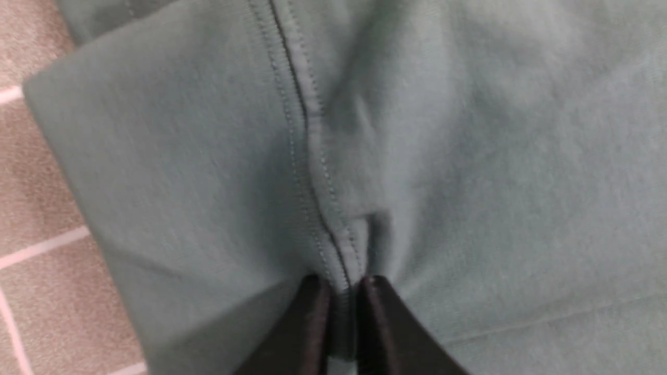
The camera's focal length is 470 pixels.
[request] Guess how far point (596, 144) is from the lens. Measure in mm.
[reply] 110 millimeters
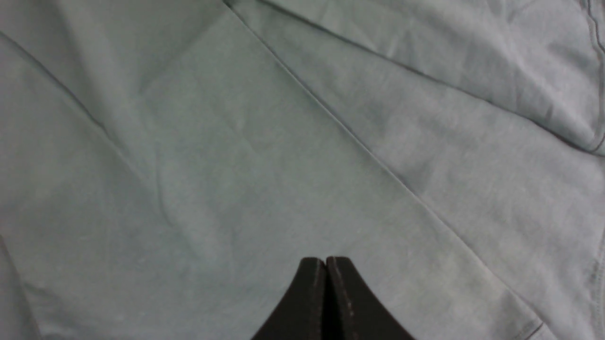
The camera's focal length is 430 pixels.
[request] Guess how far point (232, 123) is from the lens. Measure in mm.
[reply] 244 millimeters
